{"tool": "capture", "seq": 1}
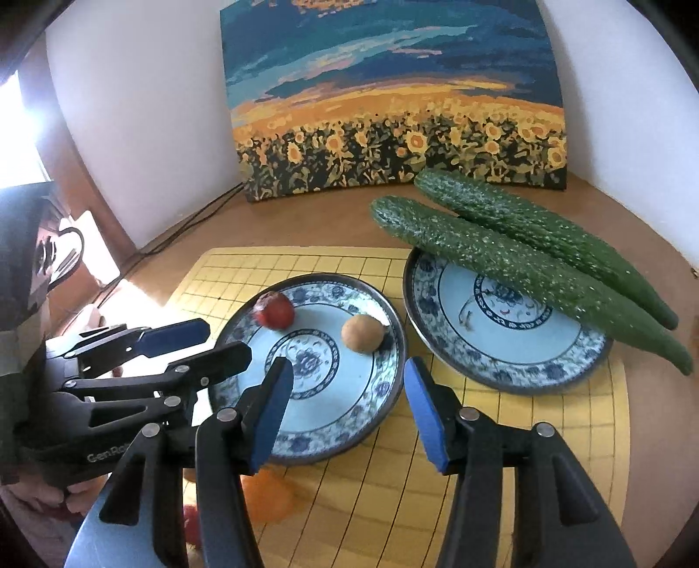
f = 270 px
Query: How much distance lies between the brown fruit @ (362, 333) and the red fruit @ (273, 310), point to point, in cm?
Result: 6.9
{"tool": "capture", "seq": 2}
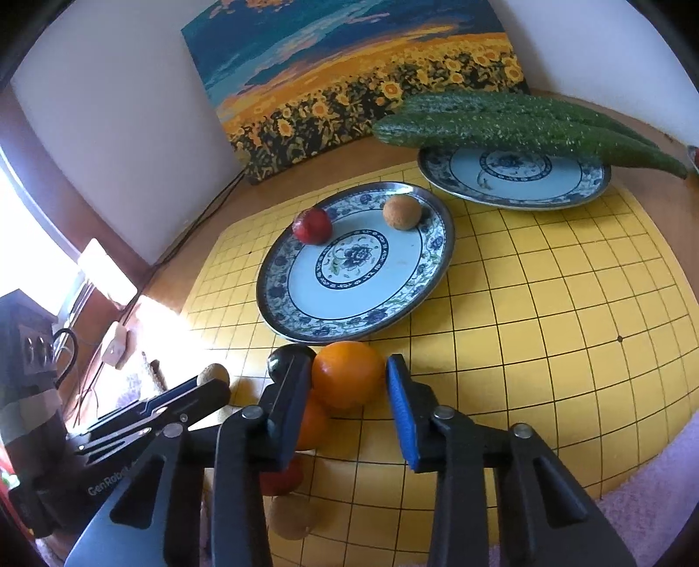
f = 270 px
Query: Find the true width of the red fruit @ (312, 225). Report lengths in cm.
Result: 3.1
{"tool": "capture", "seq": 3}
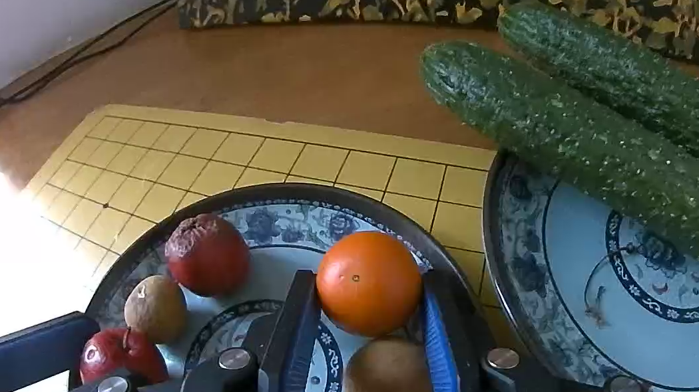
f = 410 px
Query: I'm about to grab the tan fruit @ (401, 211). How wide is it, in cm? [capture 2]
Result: 2.7
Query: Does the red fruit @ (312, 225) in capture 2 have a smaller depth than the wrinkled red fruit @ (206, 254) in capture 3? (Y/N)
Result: N
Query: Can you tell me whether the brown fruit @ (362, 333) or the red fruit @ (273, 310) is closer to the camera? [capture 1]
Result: brown fruit
